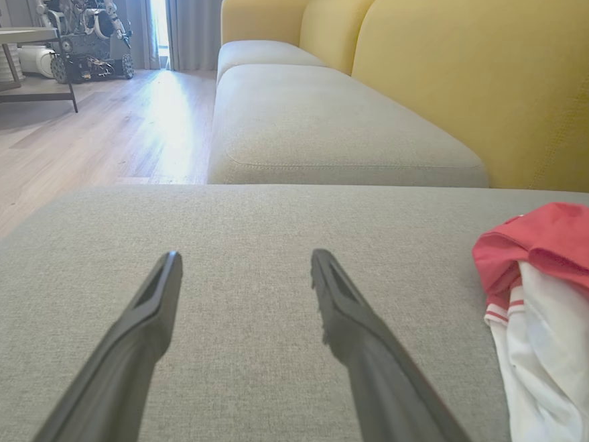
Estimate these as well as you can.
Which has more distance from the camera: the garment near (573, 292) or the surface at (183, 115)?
the surface at (183, 115)
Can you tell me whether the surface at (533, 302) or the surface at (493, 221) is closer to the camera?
the surface at (533, 302)
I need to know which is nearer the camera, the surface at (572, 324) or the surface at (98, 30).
the surface at (572, 324)
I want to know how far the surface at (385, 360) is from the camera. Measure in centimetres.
6.9 cm
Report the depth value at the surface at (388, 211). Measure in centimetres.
40.4 cm
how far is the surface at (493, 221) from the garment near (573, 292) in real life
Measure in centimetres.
20.0 cm
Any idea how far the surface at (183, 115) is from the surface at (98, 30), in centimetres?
157.7 cm
